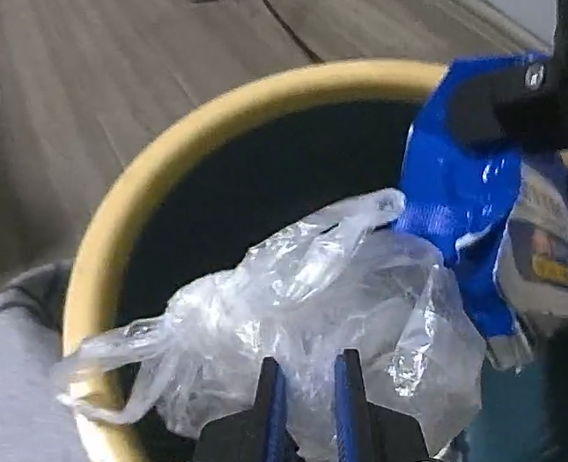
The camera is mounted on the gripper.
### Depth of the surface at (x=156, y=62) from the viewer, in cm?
73.3 centimetres

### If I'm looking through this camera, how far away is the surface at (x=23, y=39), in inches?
32.2 inches

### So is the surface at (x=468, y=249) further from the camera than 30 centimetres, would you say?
no

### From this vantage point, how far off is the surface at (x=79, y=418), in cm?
16.9 centimetres

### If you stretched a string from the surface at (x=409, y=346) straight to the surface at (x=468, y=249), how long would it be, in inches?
1.2 inches

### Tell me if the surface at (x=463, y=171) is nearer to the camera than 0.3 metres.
yes

